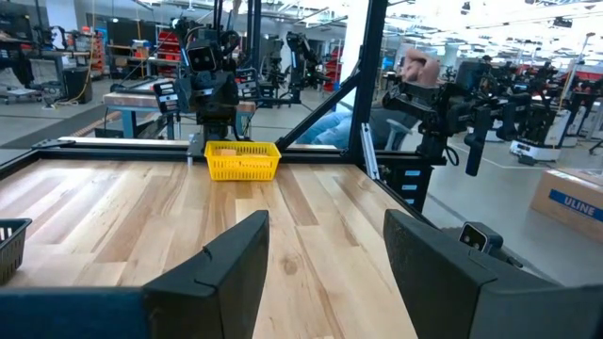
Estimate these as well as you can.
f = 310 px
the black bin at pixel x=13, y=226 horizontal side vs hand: Left.
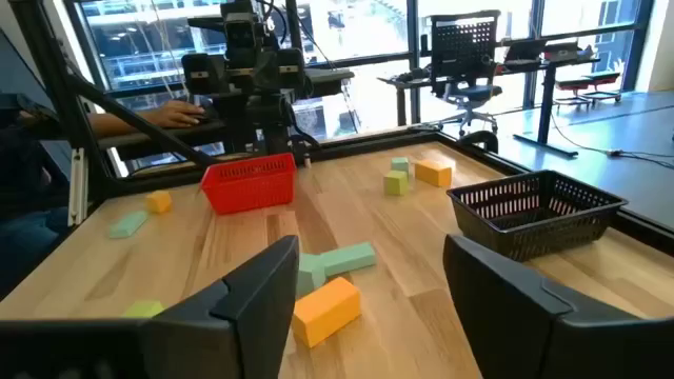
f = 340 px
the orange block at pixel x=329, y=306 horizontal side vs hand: Left.
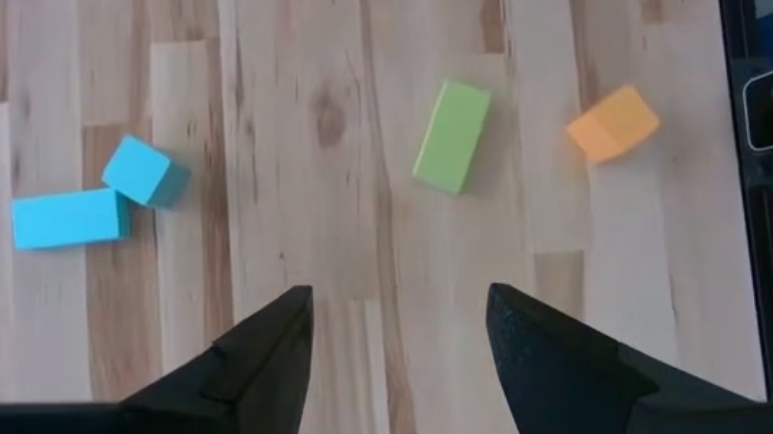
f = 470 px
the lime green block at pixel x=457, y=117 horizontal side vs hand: Right.
